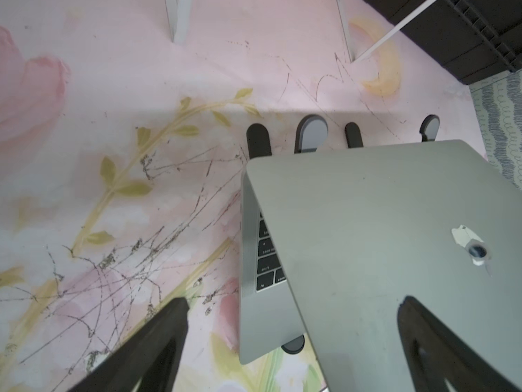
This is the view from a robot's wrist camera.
What's the spacing between the jaw tips and the stand @ (310,132)? Report lengths in inches. Leave out the unit. 5.1
How far to the left or right of where the gripper is pointing is the lid @ (415,244)? Report lengths in inches. right: 3.4
How much distance separates the camera from the lid @ (415,244)? Report lengths in inches. Leave out the unit. 6.5
